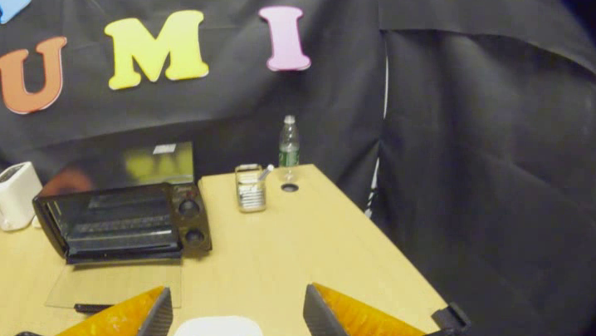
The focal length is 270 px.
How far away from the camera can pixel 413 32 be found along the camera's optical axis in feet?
2.92

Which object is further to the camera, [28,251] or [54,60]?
[54,60]

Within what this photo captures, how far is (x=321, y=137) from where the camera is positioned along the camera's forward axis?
1.14m

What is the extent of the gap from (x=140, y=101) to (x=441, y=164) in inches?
45.44

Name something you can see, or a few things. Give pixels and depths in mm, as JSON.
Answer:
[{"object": "oven", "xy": [124, 219], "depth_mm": 472}, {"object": "white plate", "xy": [219, 329], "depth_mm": 328}, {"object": "jar", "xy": [249, 187], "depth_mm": 691}]

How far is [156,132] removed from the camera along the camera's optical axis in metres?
0.87

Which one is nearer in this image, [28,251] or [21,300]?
[21,300]

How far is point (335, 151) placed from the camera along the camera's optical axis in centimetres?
118.7

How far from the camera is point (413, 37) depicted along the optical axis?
35.45 inches

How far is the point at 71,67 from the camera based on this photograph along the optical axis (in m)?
0.63

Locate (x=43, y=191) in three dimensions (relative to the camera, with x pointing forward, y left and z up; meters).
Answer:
(0.338, 0.491, -0.043)

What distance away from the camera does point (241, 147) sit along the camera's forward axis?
101.9 cm

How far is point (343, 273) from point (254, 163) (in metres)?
0.69

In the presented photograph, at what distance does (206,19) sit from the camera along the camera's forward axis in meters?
0.81

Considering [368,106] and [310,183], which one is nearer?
[310,183]

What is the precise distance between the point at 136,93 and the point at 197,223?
0.67 metres

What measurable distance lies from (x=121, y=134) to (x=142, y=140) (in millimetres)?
86

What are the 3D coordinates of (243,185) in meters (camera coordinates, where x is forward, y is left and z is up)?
(0.692, 0.143, -0.054)
